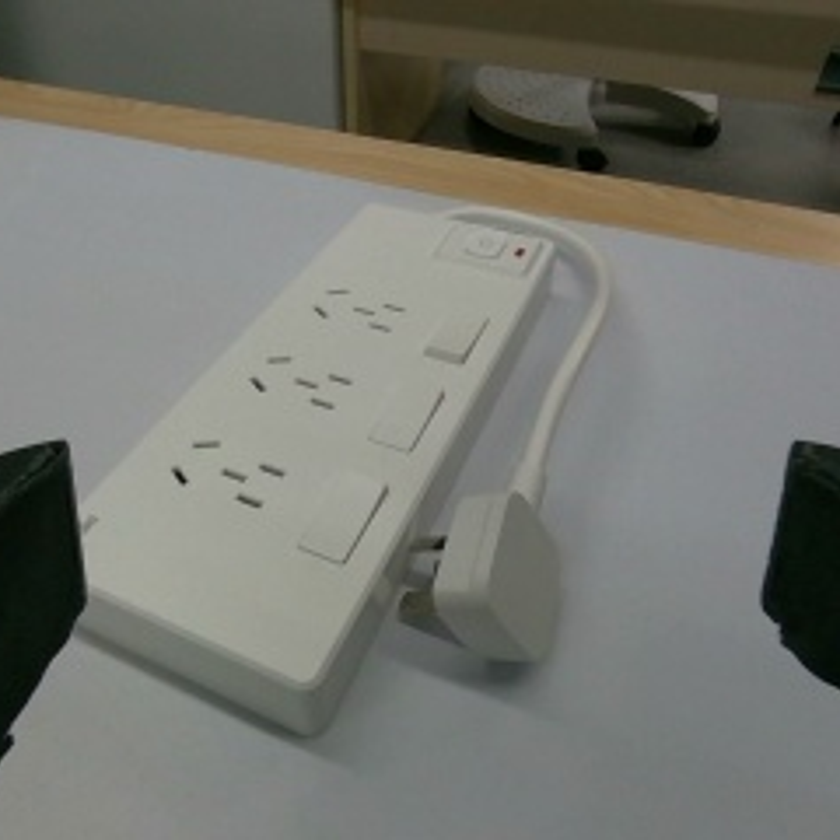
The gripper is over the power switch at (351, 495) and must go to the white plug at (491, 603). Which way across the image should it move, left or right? right
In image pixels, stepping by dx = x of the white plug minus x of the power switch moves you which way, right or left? right
